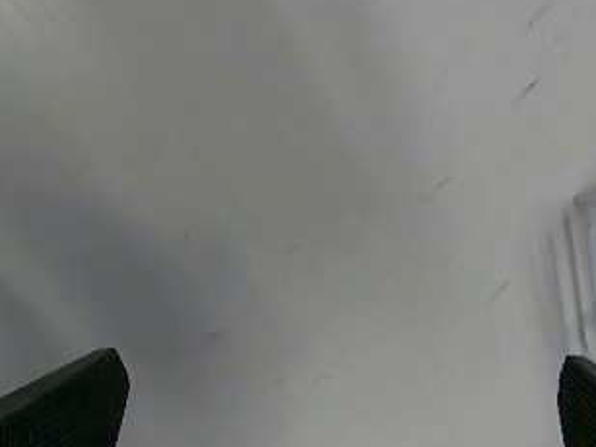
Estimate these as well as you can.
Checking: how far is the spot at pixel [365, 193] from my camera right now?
28.0 centimeters
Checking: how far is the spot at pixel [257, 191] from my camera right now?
25.8 centimeters
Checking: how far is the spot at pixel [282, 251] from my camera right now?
26.9 centimeters
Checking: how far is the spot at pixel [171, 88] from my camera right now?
23.6 centimeters
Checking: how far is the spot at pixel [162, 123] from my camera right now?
23.7 centimeters
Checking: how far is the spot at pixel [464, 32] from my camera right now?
28.3 centimeters
